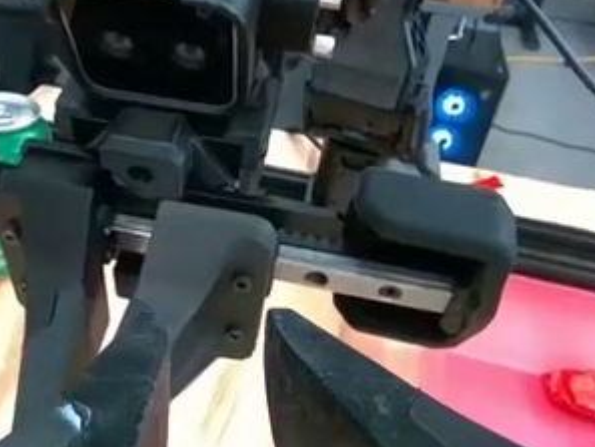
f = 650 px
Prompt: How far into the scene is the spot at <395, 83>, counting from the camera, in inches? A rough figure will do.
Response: around 18 inches

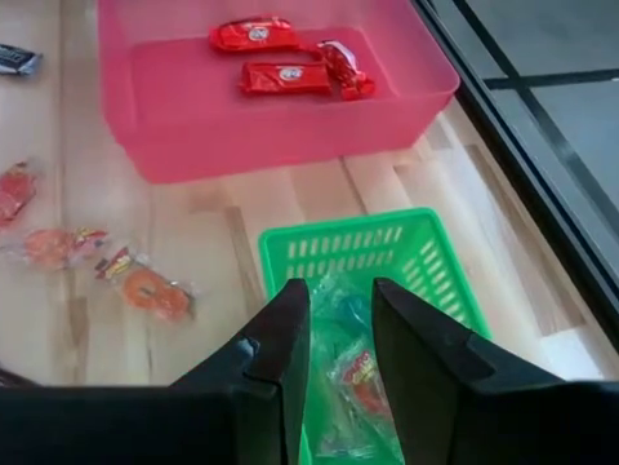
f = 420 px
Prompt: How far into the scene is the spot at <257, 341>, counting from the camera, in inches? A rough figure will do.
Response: around 3 inches

